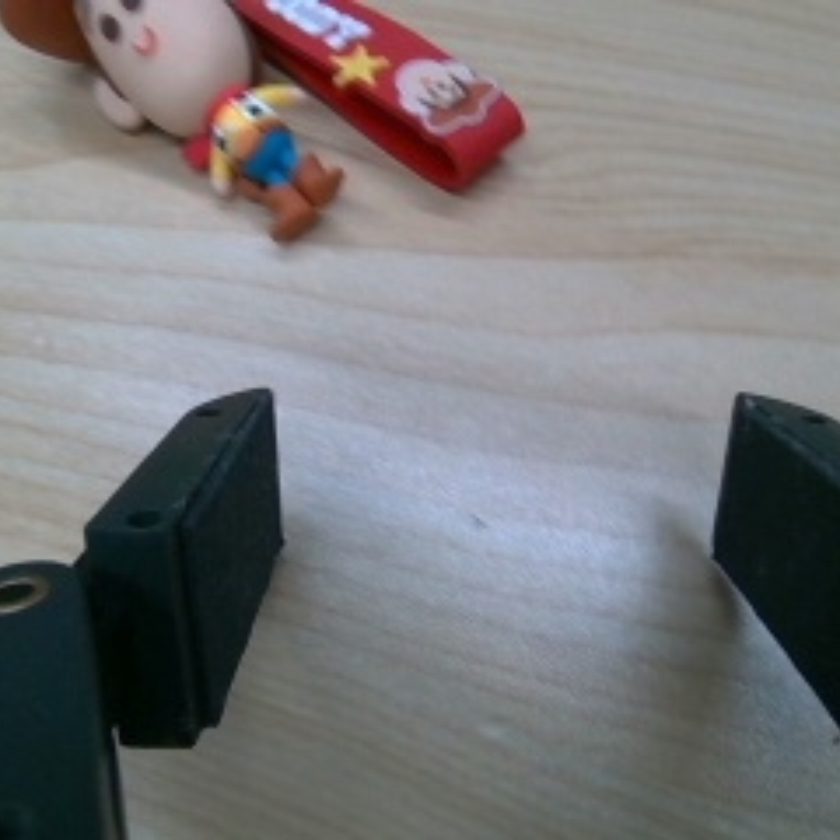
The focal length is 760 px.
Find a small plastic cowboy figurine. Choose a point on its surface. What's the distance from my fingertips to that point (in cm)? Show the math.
Where the fingertips would meet: pixel (496, 464), depth ≈ 11.2 cm
Small plastic cowboy figurine: pixel (253, 162), depth ≈ 13.0 cm
Ahead = object depth - fingertip depth = 13.0 - 11.2 = 1.8 cm
Right of the fingertips ≈ -4.0 cm
Down from the fingertips ≈ -5.1 cm
Total distance = sqrt(ahead^2 + right^2 + down^2) = sqrt(1.8^2 + (-4.0)^2 + (-5.1)^2) = 6.7 cm
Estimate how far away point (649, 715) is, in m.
0.10
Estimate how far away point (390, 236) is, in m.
0.14
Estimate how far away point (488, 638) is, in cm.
10.4
